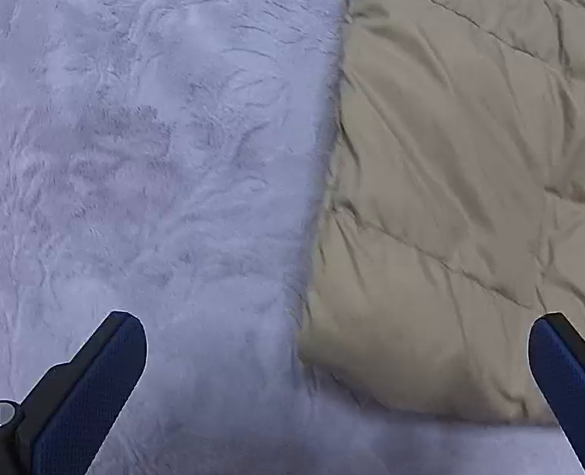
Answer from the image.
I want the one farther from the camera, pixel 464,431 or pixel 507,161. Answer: pixel 464,431
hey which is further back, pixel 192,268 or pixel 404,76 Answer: pixel 192,268
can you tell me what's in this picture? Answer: a puffy tan quilted item lies on a fuzzy pale purple fabric, with two dark gripper fingers poking in at the bottom corners.
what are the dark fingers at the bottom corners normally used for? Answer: gripping and picking things up
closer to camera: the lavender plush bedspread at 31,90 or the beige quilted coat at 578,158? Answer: beige quilted coat
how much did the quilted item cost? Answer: can't tell from the photo
